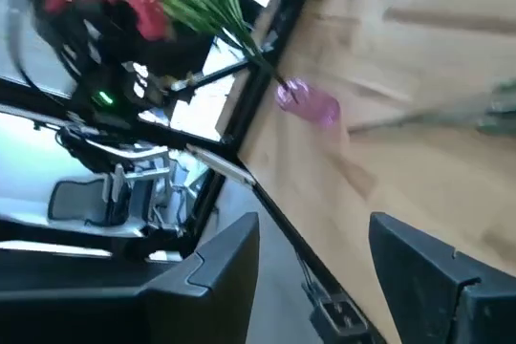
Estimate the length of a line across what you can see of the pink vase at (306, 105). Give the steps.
True size ≈ 4.9 cm
Edges: (301, 117), (316, 88)
Apparent size = √((316 − 301)² + (117 − 88)²) = 33 px
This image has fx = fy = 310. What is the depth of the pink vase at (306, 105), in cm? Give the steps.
Depth = focal length × true size / apparent size = 310 × 4.9 / 33 = 46.0 cm
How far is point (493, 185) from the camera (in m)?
0.273
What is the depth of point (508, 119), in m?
0.274
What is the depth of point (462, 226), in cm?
28.5
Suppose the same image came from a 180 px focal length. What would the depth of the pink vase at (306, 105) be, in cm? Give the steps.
Depth = focal length × true size / apparent size = 180 × 4.9 / 33 = 26.7 cm
